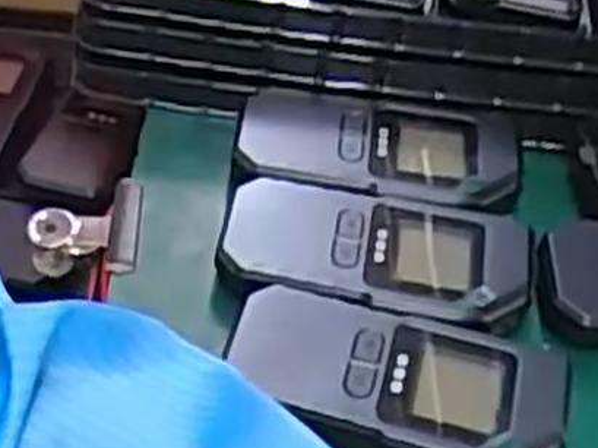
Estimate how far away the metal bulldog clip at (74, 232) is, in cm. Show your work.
Endpoints: (26, 228), (140, 228)
Physical size ≈ 4.7 cm
Apparent size = 140 − 26 = 114 px
Focal length ≈ 1150 px
Depth = focal length × physical size / apparent size = 1150 × 4.7 / 114 = 47.4 cm
